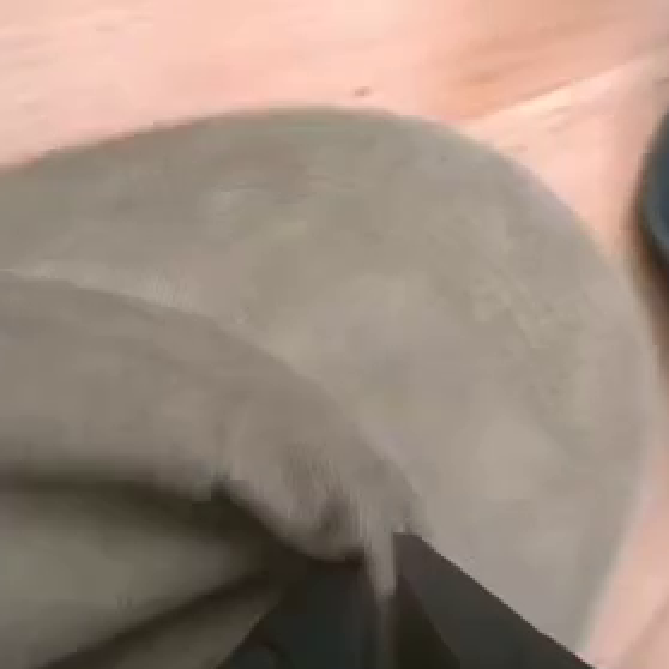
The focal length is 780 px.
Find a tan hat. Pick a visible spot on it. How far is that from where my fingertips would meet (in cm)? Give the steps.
Where the fingertips would meet: at (374, 570), depth ≈ 10.9 cm
Tan hat: at (245, 339), depth ≈ 13.7 cm
Forward = object depth − fingertip depth = 13.7 − 10.9 = 2.8 cm
Right of the fingertips ≈ -2.0 cm
Down from the fingertips ≈ -3.6 cm
Total distance = √(forward² + right² + down²) = √(2.8² + (-2.0)² + (-3.6)²) = 5.0 cm
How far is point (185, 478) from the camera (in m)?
0.11
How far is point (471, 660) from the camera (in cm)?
6.9
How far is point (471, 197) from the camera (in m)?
0.18
